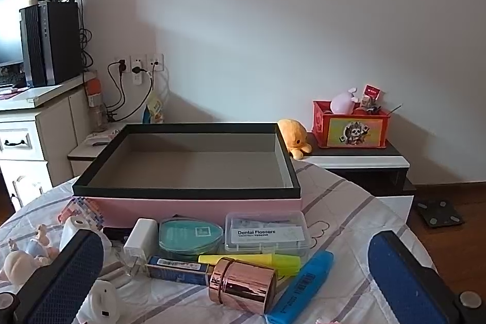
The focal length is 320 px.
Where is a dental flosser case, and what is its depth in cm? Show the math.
Pixel: (268, 233)
Edge pixels: (225, 228), (310, 234)
Apparent size = sqrt((310 - 225)^2 + (234 - 228)^2) = 85 px
Physical size: about 9.1 cm
Distance from the camera = focal length * physical size / apparent size = 320 * 9.1 / 85 = 34.3 cm
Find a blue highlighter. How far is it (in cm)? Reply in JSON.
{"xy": [301, 288], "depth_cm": 27.1}
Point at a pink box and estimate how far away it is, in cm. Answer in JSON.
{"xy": [198, 205], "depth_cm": 35.9}
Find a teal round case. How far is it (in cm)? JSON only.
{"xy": [187, 238], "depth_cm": 32.4}
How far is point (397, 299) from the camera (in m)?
0.080
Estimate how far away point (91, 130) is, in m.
1.463
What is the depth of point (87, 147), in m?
1.318
